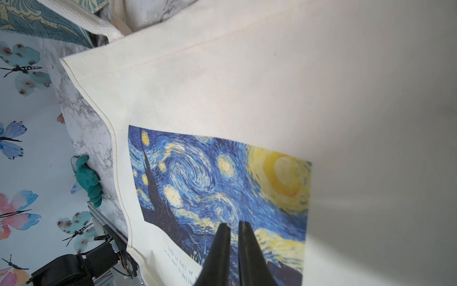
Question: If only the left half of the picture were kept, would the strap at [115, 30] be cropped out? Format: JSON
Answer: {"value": "no"}

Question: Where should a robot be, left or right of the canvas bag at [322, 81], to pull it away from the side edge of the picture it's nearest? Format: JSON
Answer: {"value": "left"}

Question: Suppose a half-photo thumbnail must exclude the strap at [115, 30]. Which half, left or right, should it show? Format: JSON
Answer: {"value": "right"}

